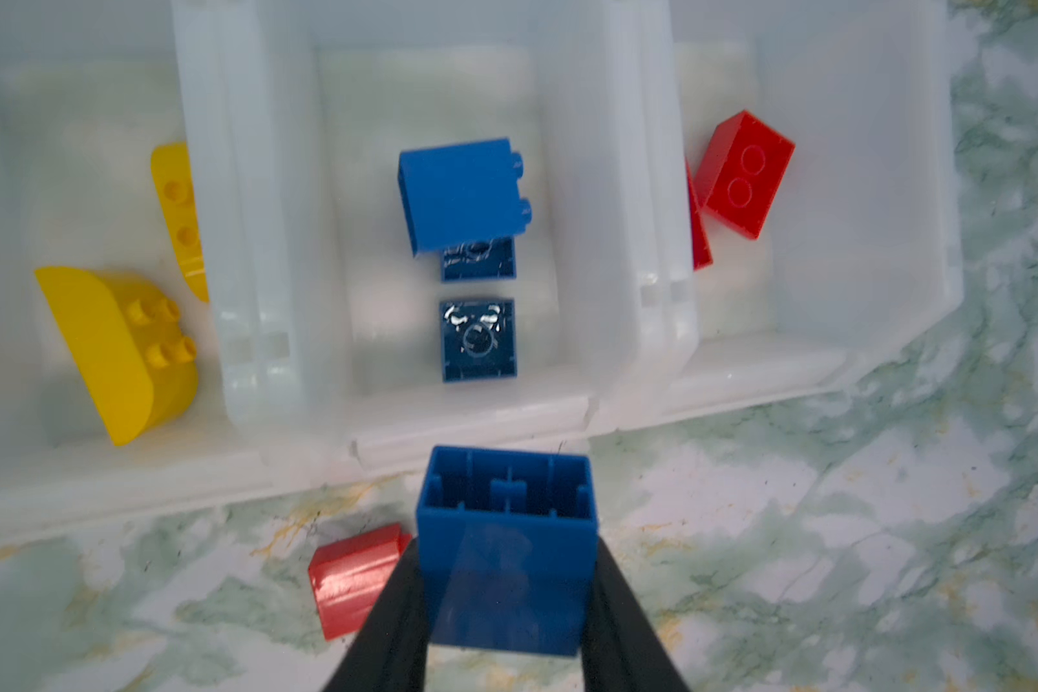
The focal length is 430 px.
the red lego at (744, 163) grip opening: 3.6 centimeters
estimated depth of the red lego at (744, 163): 20.4 centimeters
